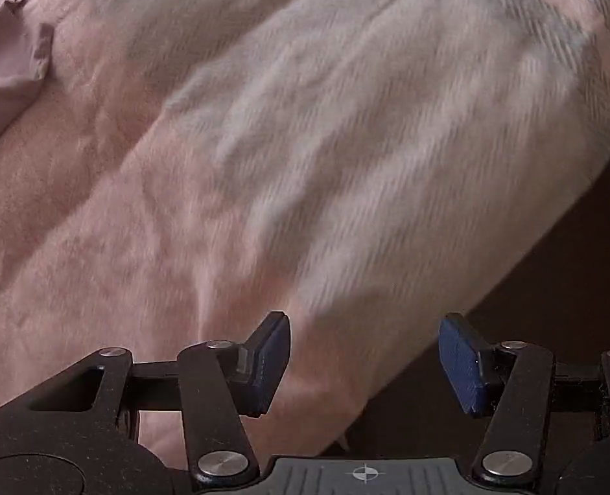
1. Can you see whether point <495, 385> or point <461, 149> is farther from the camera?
Point <461, 149>
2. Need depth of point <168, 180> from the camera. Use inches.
Approx. 11.8 inches
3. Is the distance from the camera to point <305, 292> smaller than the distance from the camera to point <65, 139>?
Yes
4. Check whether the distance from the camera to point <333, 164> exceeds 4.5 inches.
Yes
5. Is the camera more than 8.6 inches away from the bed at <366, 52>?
Yes
